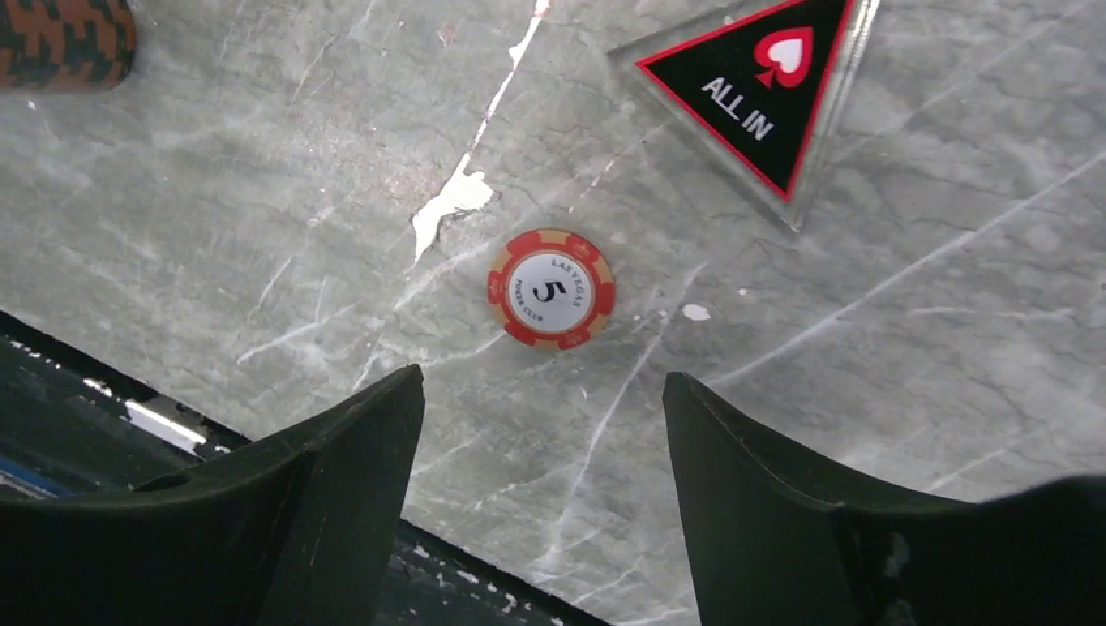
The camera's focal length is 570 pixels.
Seen from the camera, the chip lies at a depth of 17.6 centimeters.
The width of the chip is 4.0 centimeters.
